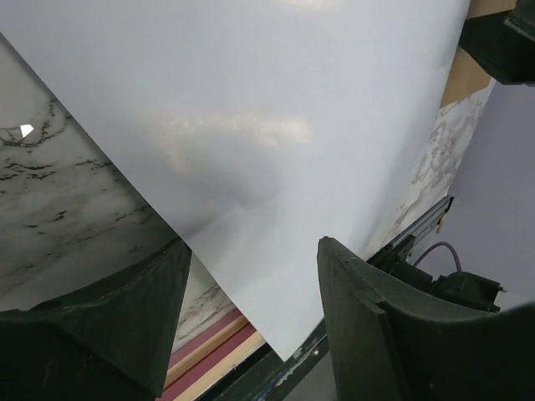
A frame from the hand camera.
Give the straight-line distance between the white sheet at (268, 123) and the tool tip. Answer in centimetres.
Looks like 6.3 centimetres.
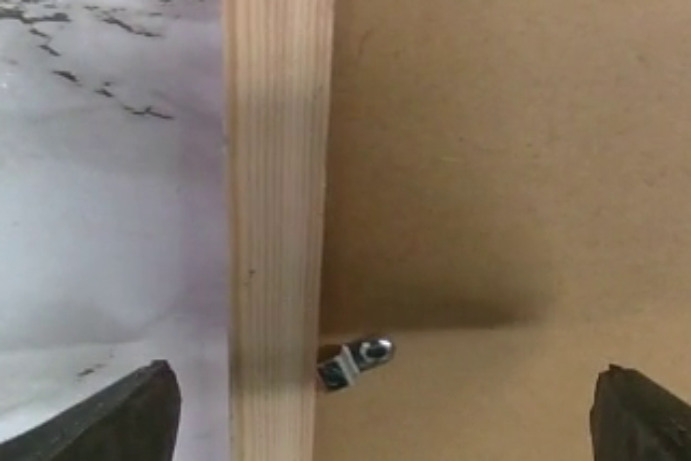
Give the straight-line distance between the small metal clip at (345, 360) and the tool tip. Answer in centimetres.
Looks like 2.3 centimetres.
